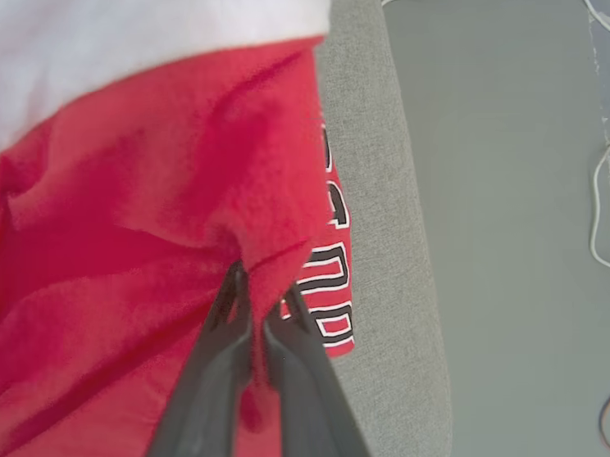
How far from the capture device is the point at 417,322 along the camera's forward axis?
10.94 inches

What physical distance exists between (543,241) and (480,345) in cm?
22.7

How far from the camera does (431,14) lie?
0.734 m

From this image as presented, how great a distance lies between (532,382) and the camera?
0.788m

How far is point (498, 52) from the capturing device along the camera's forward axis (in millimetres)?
763

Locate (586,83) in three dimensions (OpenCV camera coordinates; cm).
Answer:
(54.3, -28.2, 81.2)

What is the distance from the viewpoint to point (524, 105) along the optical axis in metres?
0.771

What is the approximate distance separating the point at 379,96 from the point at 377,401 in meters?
0.193

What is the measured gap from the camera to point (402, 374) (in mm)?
272

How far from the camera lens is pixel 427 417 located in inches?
11.10

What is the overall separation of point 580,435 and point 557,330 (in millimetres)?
230

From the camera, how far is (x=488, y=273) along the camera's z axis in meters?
0.750

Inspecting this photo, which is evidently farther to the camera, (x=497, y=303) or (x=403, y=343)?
(x=497, y=303)

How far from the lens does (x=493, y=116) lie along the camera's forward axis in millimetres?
754

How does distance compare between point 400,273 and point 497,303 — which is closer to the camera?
point 400,273

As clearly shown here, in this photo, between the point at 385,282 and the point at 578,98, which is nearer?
the point at 385,282

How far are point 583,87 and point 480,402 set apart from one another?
0.633 m

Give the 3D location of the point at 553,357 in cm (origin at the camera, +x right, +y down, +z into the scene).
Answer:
(47.0, 24.6, 80.0)

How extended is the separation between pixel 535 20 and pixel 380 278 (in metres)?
0.782

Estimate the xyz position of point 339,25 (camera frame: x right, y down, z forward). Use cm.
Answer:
(1.9, -12.1, 24.2)

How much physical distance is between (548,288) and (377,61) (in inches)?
27.90
